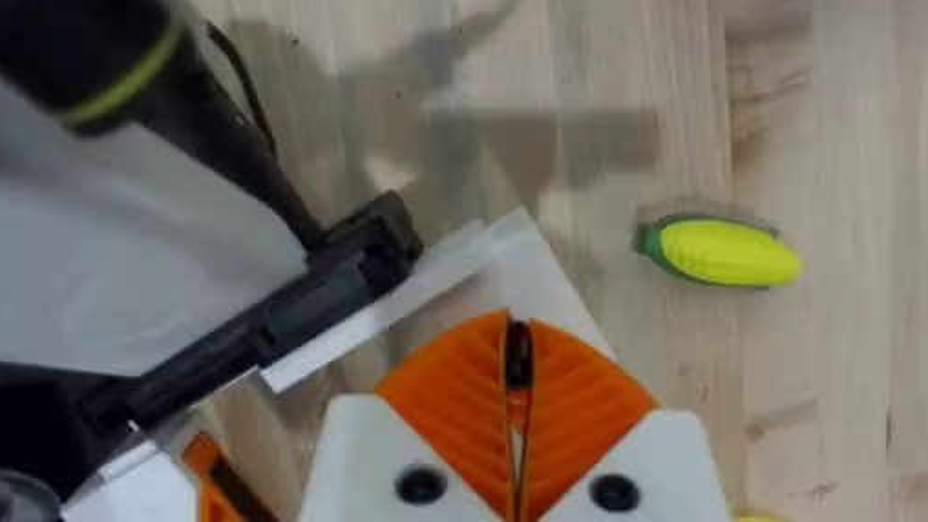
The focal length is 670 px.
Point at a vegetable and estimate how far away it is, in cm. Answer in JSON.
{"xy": [724, 254], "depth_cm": 35.4}
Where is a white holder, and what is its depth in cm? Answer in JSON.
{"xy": [475, 269], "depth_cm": 18.5}
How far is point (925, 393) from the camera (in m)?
0.42
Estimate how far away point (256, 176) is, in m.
0.18
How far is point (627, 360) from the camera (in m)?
0.40
